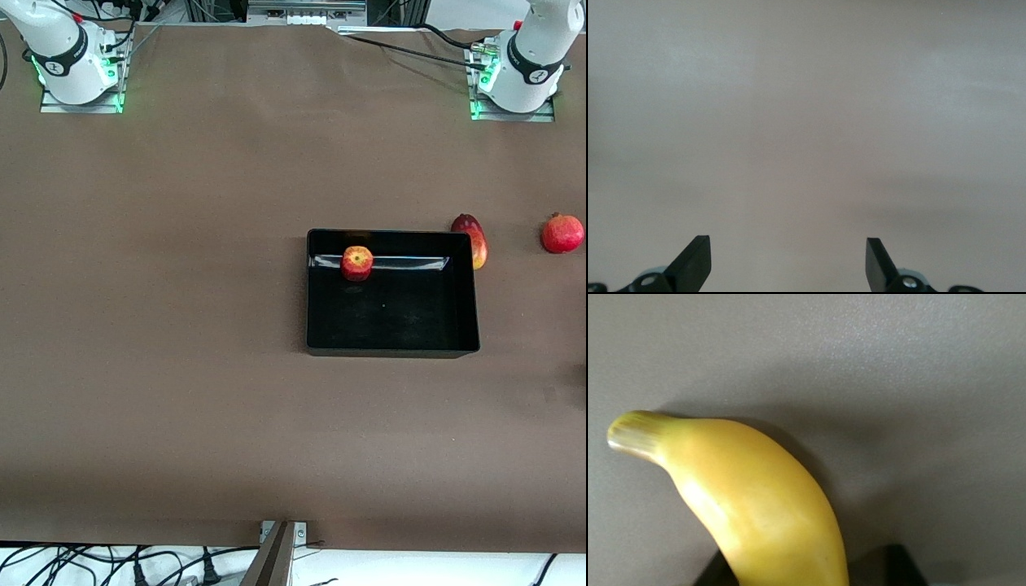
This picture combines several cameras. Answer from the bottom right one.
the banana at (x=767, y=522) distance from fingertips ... 0.056 meters
